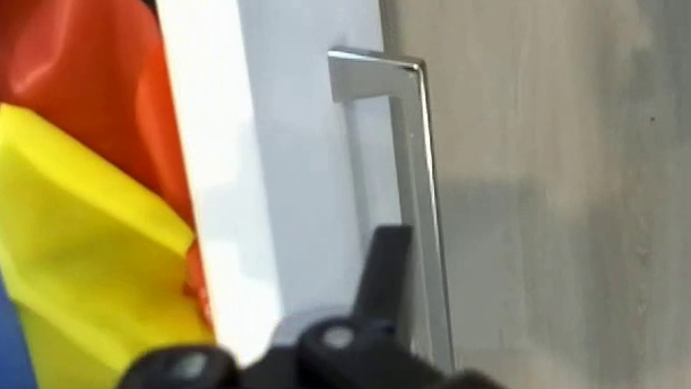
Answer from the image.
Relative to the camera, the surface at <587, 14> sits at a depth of 98 centimeters.
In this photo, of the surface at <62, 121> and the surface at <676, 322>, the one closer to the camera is the surface at <62, 121>.
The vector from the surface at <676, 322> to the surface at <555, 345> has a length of 17 centimeters.
